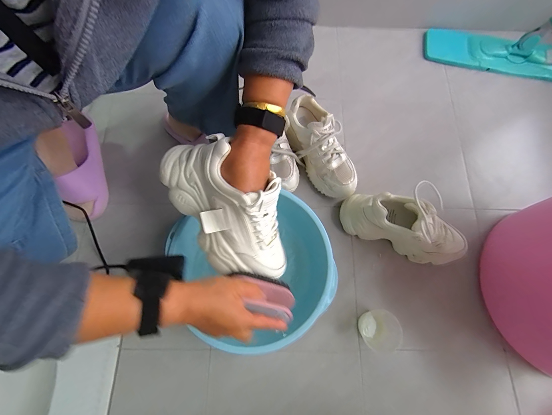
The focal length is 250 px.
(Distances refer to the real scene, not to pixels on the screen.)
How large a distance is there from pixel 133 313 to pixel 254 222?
17.1 cm

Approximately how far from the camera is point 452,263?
0.530 metres

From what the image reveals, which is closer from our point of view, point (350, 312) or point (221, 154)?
point (221, 154)

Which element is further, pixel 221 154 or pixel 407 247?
pixel 407 247

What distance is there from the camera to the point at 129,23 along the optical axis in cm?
20.9

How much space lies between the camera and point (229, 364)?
48.4 cm

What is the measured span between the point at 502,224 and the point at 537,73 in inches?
18.72

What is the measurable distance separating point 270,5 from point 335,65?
1.613 ft

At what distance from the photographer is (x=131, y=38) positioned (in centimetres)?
21.9

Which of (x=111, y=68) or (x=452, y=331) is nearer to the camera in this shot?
(x=111, y=68)

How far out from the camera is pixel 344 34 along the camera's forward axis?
0.706m

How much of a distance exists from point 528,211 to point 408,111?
369 millimetres

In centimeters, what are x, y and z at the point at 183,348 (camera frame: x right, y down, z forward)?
(-18.5, 28.1, 49.4)

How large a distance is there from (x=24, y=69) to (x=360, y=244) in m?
0.561

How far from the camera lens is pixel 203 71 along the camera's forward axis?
304 mm

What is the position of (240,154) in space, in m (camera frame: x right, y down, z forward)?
(-0.045, -0.068, 0.317)

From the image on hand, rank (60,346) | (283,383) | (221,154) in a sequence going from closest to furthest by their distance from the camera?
(60,346)
(221,154)
(283,383)

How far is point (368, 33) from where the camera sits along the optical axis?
724 mm

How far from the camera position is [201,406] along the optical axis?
46.7cm

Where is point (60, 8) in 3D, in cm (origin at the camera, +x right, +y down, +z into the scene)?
(-12.6, -11.6, 14.5)

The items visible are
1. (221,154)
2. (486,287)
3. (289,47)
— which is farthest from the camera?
(486,287)

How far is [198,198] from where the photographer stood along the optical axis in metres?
0.354

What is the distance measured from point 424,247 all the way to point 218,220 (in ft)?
1.361
